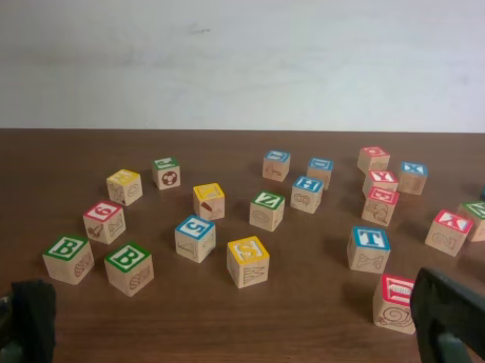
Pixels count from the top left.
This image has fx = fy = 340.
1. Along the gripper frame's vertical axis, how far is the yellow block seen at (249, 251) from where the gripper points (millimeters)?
down 125 millimeters
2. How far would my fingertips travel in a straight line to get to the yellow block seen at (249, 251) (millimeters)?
216 millimeters
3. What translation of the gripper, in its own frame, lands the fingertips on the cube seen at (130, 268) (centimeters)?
left 7.8 centimeters, down 12.6 centimeters, forward 15.2 centimeters
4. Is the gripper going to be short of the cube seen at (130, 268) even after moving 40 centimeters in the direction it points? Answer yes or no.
no
